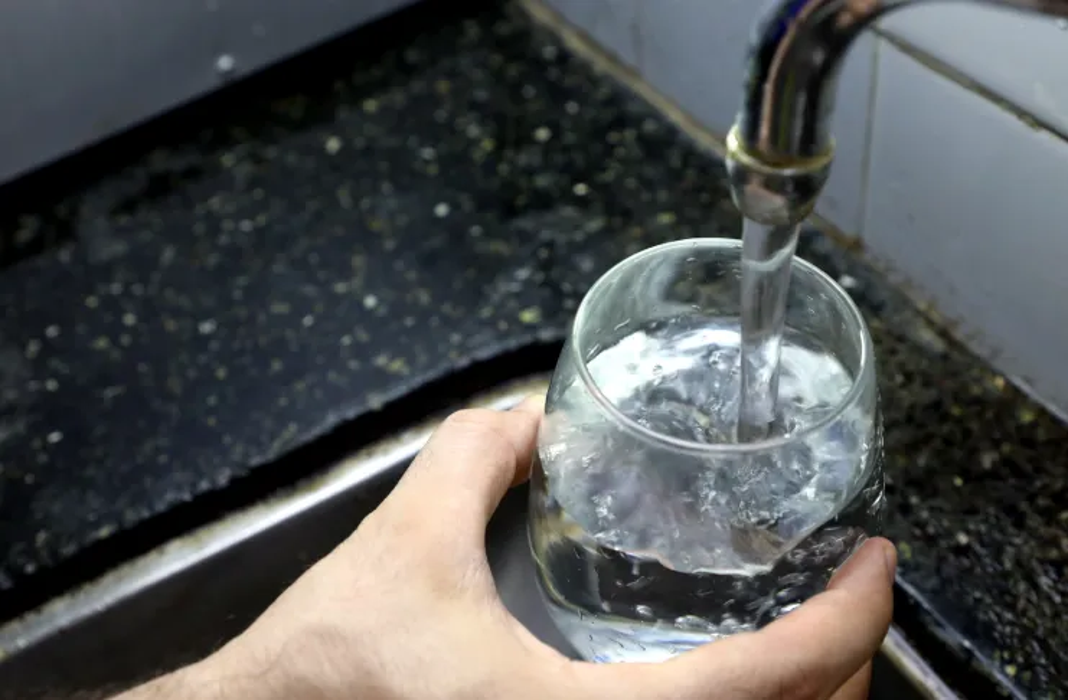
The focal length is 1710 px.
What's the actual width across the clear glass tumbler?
85 millimetres
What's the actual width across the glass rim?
67 millimetres
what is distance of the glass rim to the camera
376 millimetres
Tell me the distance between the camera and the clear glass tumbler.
389 millimetres
